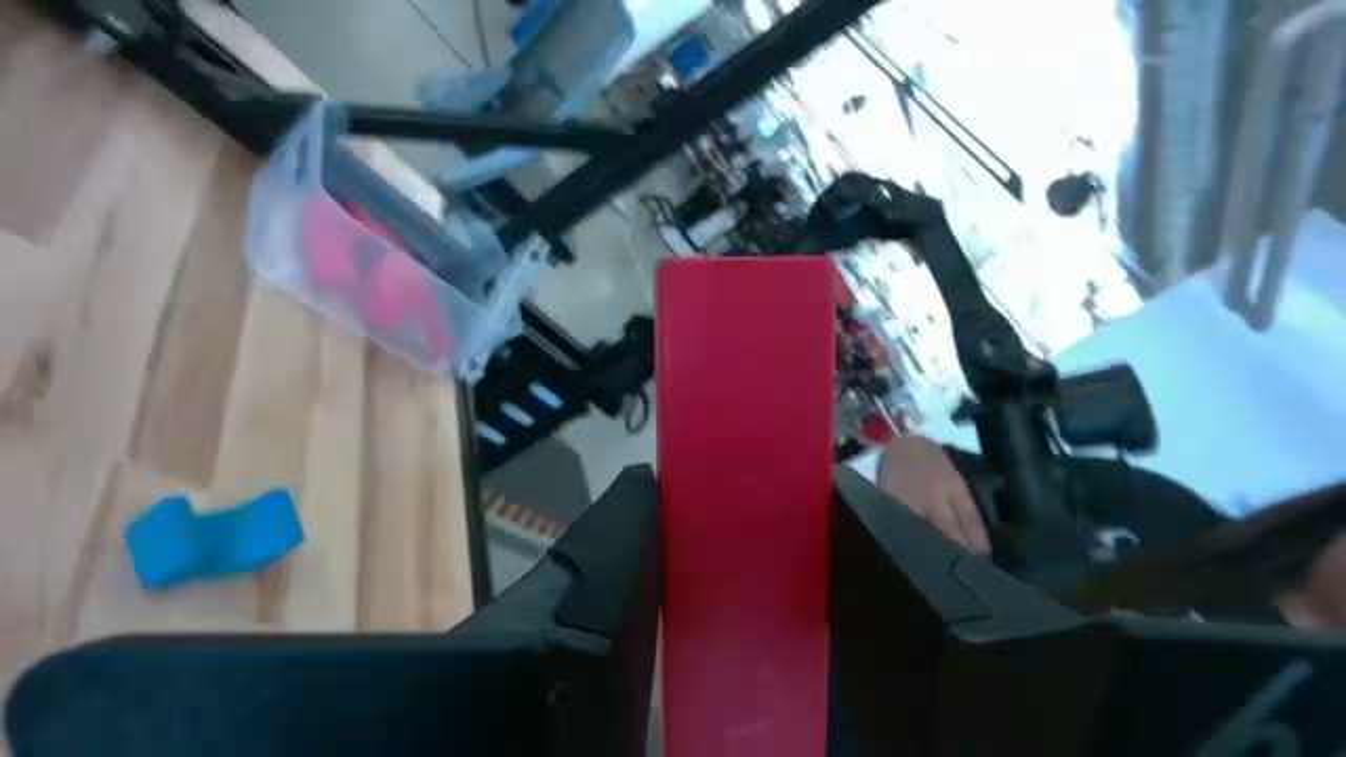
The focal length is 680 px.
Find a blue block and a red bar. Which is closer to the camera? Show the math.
Blue block: pixel (184, 545), depth ≈ 28.6 cm
Red bar: pixel (745, 316), depth ≈ 9.0 cm
Compare the depths: 9.0 < 28.6
Closer to the camera: red bar
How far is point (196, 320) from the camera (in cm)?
38.5
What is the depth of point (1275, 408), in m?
3.061
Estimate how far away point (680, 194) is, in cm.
466.5
